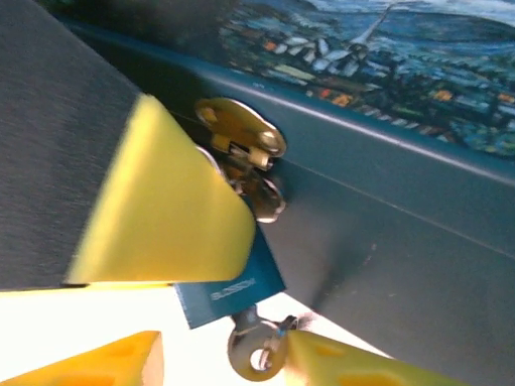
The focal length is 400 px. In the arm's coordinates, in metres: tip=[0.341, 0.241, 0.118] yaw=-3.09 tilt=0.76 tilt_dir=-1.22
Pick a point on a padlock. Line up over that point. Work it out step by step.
Padlock: at (231, 286)
Going straight down, the gripper lands at: (223, 350)
Offset right in the picture ≈ 0.005 m
Offset up in the picture ≈ 0.015 m
Picture right, in the arm's axes = (cos(yaw), sin(yaw)) = (cos(-3.09), sin(-3.09)) = (-0.999, -0.052)
Picture up, in the arm's axes = (-sin(yaw), cos(yaw)) = (0.052, -0.999)
Move = offset right × picture right + offset up × picture up = 0.005 × (-0.999, -0.052) + 0.015 × (0.052, -0.999) = (-0.004, -0.015) m
Target = tip + move = (0.341, 0.241) + (-0.004, -0.015) = (0.337, 0.226) m
Distance to move = √((-0.004)² + (-0.015)²) = 0.016 m
Already lined up (within 0.02 m)? 0.016 < 0.02, so yes
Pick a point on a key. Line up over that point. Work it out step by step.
Key: at (255, 350)
Going straight down, the gripper lands at: (223, 350)
Offset right in the picture ≈ 0.008 m
Offset up in the picture ≈ 0.001 m
Picture right, in the arm's axes = (cos(yaw), sin(yaw)) = (cos(-3.09), sin(-3.09)) = (-0.999, -0.052)
Picture up, in the arm's axes = (-sin(yaw), cos(yaw)) = (0.052, -0.999)
Move = offset right × picture right + offset up × picture up = 0.008 × (-0.999, -0.052) + 0.001 × (0.052, -0.999) = (-0.008, -0.001) m
Target = tip + move = (0.341, 0.241) + (-0.008, -0.001) = (0.333, 0.240) m
Distance to move = √((-0.008)² + (-0.001)²) = 0.008 m
Already lined up (within 0.02 m)? 0.008 < 0.02, so yes
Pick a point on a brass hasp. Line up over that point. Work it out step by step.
Brass hasp: at (240, 137)
Going straight down, the gripper lands at: (223, 350)
Offset right in the picture ≈ 0.008 m
Offset up in the picture ≈ 0.047 m
Picture right, in the arm's axes = (cos(yaw), sin(yaw)) = (cos(-3.09), sin(-3.09)) = (-0.999, -0.052)
Picture up, in the arm's axes = (-sin(yaw), cos(yaw)) = (0.052, -0.999)
Move = offset right × picture right + offset up × picture up = 0.008 × (-0.999, -0.052) + 0.047 × (0.052, -0.999) = (-0.006, -0.047) m
Target = tip + move = (0.341, 0.241) + (-0.006, -0.047) = (0.335, 0.194) m
Distance to move = √((-0.006)² + (-0.047)²) = 0.047 m
Already lined up (within 0.02 m)? 0.047 ≥ 0.02, so no
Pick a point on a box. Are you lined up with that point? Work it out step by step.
Box: at (417, 158)
Going straight down, the gripper lands at: (223, 350)
Offset right in the picture ≈ 0.042 m
Offset up in the picture ≈ 0.034 m
Picture right, in the arm's axes = (cos(yaw), sin(yaw)) = (cos(-3.09), sin(-3.09)) = (-0.999, -0.052)
Picture up, in the arm's axes = (-sin(yaw), cos(yaw)) = (0.052, -0.999)
Move = offset right × picture right + offset up × picture up = 0.042 × (-0.999, -0.052) + 0.034 × (0.052, -0.999) = (-0.040, -0.036) m
Target = tip + move = (0.341, 0.241) + (-0.040, -0.036) = (0.301, 0.205) m
Distance to move = √((-0.040)² + (-0.036)²) = 0.054 m
Lined up (within 0.02 m)? 0.054 ≥ 0.02, so no
